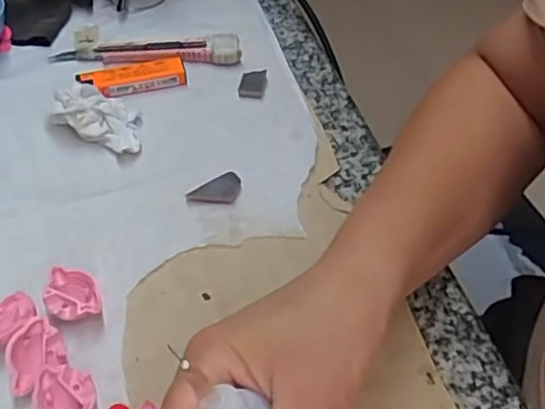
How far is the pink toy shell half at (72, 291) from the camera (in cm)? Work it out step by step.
Edges: (42, 296), (101, 296)
True size ≈ 3.2 cm
Apparent size = 101 - 42 = 59 px
Focal length ≈ 640 px
Distance = focal length * true size / apparent size = 640 * 3.2 / 59 = 34.7 cm
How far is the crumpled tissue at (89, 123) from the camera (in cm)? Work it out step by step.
Edges: (54, 96), (141, 142)
True size ≈ 6.8 cm
Apparent size = sqrt((141 - 54)^2 + (142 - 96)^2) = 98 px
Distance = focal length * true size / apparent size = 640 * 6.8 / 98 = 44.4 cm
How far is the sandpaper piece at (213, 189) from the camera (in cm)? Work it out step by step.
Edges: (188, 202), (239, 176)
True size ≈ 3.6 cm
Apparent size = sqrt((239 - 188)^2 + (202 - 176)^2) = 57 px
Distance = focal length * true size / apparent size = 640 * 3.6 / 57 = 40.4 cm
